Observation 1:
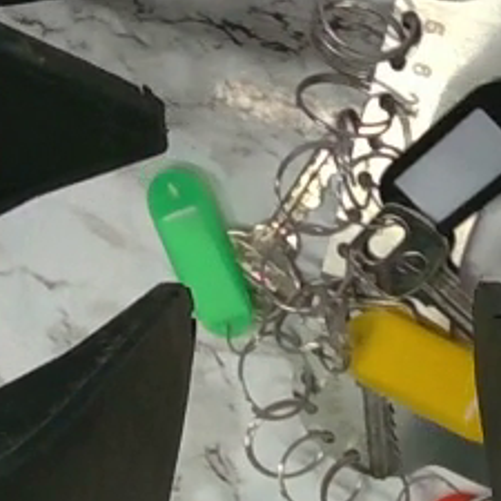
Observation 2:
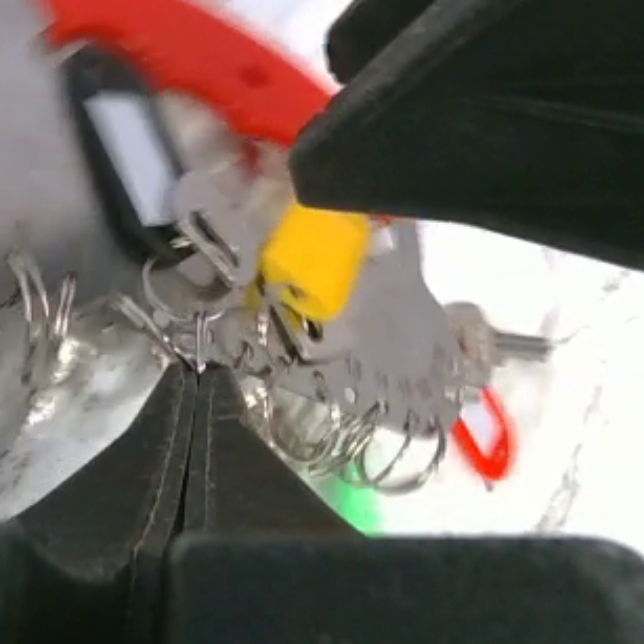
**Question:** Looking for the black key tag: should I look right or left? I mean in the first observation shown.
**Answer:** right

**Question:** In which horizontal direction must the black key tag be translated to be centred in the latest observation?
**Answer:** right

